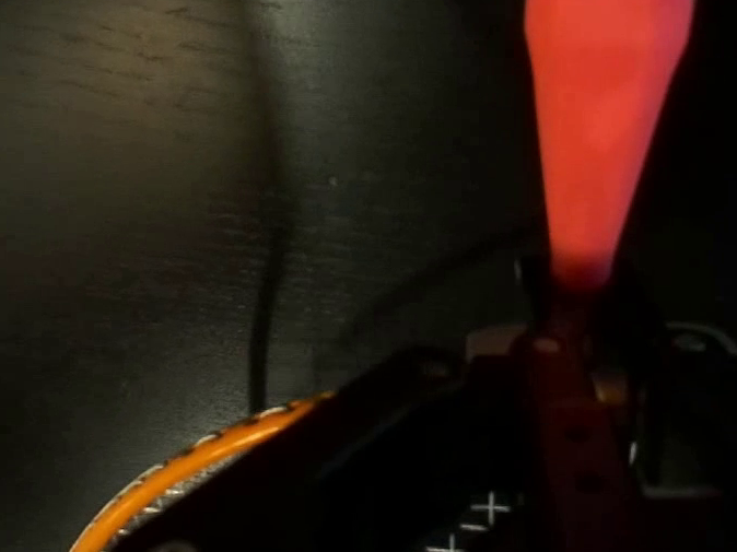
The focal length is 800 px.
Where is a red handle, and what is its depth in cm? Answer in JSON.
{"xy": [608, 11], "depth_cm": 13.2}
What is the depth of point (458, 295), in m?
0.288
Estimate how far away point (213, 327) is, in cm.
30.2
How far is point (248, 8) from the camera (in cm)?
26.3
